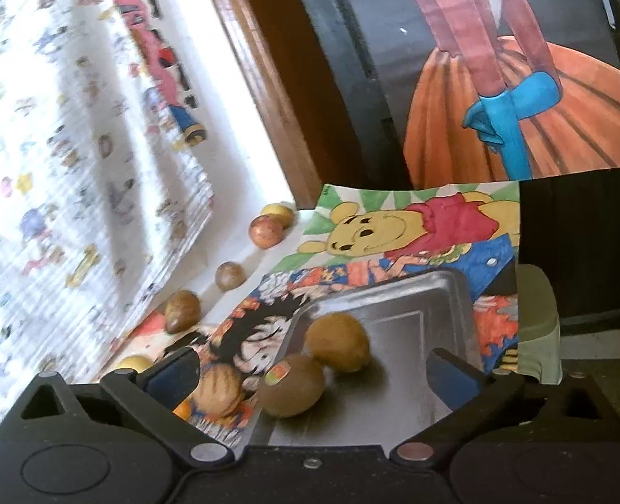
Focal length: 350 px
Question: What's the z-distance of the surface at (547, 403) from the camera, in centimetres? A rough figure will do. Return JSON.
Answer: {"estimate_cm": 6}

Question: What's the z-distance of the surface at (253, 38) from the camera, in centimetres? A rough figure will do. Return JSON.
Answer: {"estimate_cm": 57}

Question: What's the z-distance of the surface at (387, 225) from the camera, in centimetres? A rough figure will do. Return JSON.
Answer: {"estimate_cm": 56}

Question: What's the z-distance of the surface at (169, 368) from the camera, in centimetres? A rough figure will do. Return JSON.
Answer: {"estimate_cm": 10}

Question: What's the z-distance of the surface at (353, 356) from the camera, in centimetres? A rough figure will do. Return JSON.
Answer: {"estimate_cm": 29}

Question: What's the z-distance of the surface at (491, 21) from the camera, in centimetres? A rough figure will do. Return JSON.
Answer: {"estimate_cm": 56}

